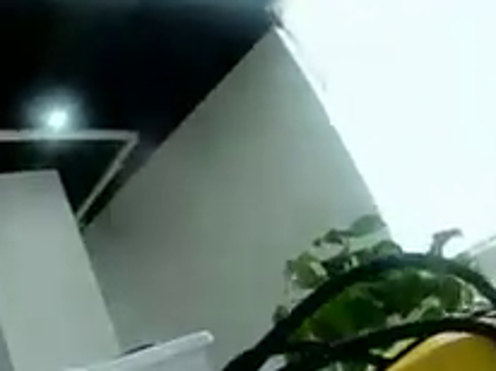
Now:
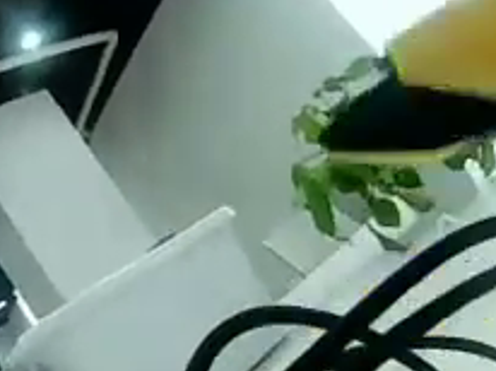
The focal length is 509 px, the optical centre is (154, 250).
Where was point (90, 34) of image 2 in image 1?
[112, 130]
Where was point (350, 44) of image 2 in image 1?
[360, 201]
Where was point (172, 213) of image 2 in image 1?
[148, 326]
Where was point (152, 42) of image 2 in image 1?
[170, 152]
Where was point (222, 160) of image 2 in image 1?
[207, 284]
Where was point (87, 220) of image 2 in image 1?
[62, 308]
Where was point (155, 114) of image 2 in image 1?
[153, 223]
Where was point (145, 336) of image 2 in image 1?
out of view
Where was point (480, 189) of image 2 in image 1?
hidden
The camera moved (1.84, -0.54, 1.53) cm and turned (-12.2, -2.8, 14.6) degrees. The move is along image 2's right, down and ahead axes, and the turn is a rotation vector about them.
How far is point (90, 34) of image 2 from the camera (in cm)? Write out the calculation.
Same point in image 1: (112, 130)
Lens distortion: too large to triangulate
Estimated depth ≈ 336.0 cm
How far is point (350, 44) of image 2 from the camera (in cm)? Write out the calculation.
Same point in image 1: (360, 201)
Lens distortion: too large to triangulate
Estimated depth ≈ 240.7 cm
